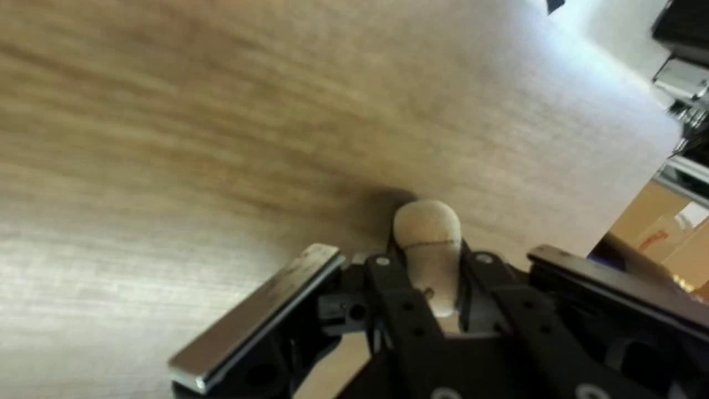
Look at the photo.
Question: Which of pixel (x=617, y=185) and pixel (x=80, y=224) is the camera farther from?
Answer: pixel (x=617, y=185)

Question: Of the two, pixel (x=212, y=315) and pixel (x=631, y=115), which is closest to the camera?
Answer: That would be pixel (x=212, y=315).

Question: distance camera pixel (x=116, y=346)
[millimetres]
Answer: Its depth is about 148 millimeters.

Question: depth of pixel (x=144, y=113)
[millimetres]
Answer: 113 millimeters or so.

Question: How far into the scene is pixel (x=435, y=47), counting from the camera (millimetres)?
Answer: It's 137 millimeters away.

Question: Determine the distance from pixel (x=144, y=113) to pixel (x=435, y=47). [millimetres]
Answer: Approximately 93 millimeters.

